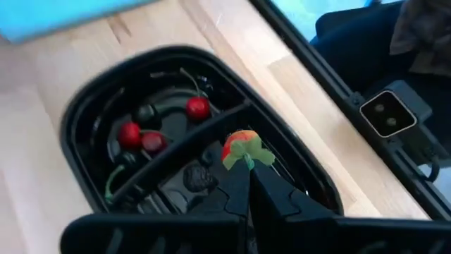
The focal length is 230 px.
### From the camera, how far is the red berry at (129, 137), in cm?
Roughly 21.4 centimeters from the viewpoint.

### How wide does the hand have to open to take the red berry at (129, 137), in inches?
Best guess: 0.8 inches.

